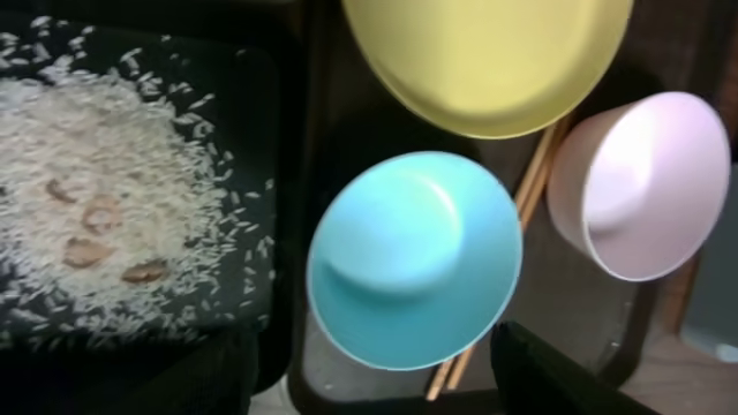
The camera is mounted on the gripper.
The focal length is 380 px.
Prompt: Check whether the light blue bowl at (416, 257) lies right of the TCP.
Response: yep

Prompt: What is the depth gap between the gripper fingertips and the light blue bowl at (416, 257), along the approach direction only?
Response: That'd be 5 in.

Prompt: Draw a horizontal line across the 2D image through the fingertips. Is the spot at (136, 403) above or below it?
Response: In the 2D image, the spot at (136, 403) is below the fingertips.

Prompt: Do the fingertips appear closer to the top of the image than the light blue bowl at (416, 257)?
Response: Nope.

